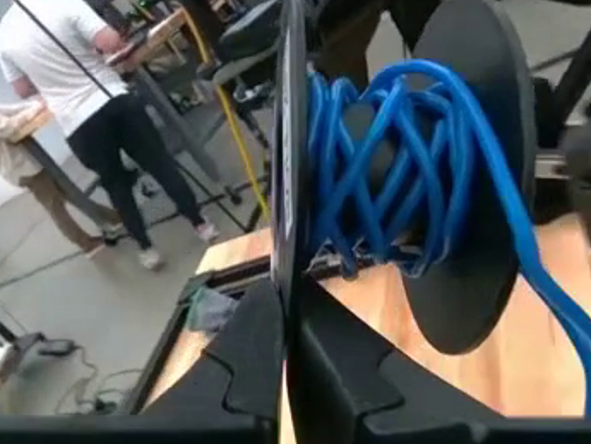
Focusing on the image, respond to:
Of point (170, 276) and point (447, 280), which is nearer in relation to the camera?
point (447, 280)

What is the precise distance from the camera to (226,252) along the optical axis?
3.278ft

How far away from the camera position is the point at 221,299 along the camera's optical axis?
834mm

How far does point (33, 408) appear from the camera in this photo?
2.474 meters

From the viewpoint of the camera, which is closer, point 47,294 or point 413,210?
point 413,210

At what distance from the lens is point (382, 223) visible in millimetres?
119

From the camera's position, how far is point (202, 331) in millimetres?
852

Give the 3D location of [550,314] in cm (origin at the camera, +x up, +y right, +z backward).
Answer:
(-8.9, 24.5, -56.6)

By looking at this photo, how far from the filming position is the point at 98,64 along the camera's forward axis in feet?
8.395

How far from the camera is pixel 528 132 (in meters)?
0.103

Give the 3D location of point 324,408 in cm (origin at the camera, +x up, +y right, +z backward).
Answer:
(-2.5, 0.4, -7.6)

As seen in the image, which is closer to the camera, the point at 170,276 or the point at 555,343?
the point at 555,343

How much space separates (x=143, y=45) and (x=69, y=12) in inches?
14.75

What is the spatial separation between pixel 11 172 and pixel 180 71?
1215mm

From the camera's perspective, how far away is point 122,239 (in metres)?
3.506

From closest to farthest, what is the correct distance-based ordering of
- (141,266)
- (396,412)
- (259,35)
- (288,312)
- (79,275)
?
1. (396,412)
2. (288,312)
3. (259,35)
4. (141,266)
5. (79,275)

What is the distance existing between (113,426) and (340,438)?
4.3cm

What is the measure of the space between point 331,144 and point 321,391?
0.054 metres

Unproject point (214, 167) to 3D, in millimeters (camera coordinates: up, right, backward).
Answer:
(300, -447, -2997)

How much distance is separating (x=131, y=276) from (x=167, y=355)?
2.272 m

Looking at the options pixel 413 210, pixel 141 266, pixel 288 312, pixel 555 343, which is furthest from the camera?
pixel 141 266

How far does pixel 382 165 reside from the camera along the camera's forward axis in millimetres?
118

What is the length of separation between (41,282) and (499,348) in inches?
146.68
